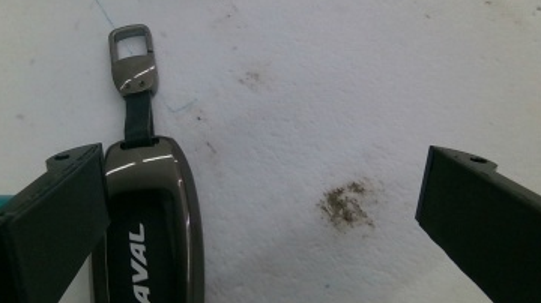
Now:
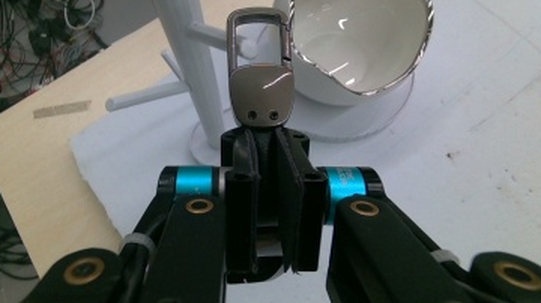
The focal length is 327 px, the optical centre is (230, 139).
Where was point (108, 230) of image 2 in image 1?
out of view
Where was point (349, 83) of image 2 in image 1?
out of view
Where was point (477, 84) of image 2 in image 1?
out of view
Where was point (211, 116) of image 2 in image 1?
out of view
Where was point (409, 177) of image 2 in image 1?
out of view
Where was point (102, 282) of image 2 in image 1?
on the gripper
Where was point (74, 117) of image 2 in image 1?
out of view
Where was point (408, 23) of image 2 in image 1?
out of view
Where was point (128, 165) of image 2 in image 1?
out of view
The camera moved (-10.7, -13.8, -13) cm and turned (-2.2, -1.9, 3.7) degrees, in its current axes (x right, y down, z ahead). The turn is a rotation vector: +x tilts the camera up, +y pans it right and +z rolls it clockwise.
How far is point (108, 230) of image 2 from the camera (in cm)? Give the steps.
Match in image 1: out of view, so can't triangulate
Estimated depth: about 32.3 cm
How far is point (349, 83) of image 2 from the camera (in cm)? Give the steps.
Match in image 1: out of view, so can't triangulate
Estimated depth: about 32.7 cm
